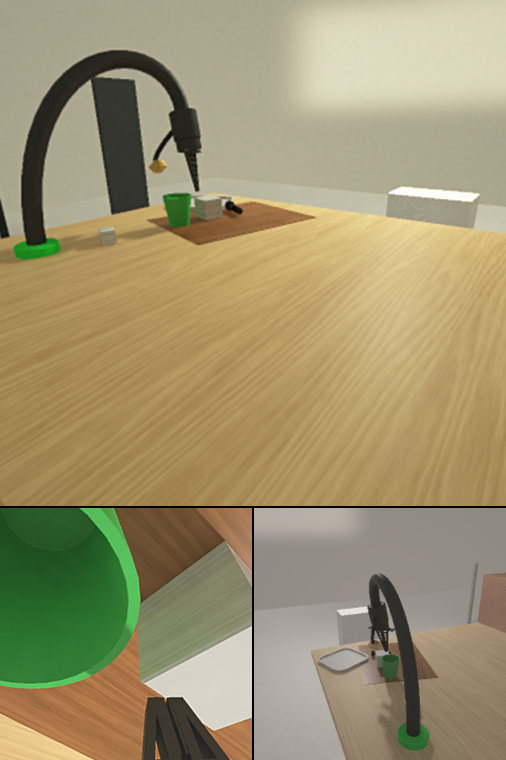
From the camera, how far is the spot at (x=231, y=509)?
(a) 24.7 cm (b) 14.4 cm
(b) 14.4 cm
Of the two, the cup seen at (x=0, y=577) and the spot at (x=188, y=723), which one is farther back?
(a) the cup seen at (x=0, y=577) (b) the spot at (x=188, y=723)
(a) the cup seen at (x=0, y=577)
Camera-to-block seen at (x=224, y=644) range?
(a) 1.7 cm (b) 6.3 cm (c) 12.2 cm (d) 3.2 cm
(c) 12.2 cm
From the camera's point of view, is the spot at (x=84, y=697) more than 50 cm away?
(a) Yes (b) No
(b) No
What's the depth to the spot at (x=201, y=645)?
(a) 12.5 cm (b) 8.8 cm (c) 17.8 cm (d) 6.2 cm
(a) 12.5 cm
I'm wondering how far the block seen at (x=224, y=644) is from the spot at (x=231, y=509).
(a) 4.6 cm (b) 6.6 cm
(b) 6.6 cm
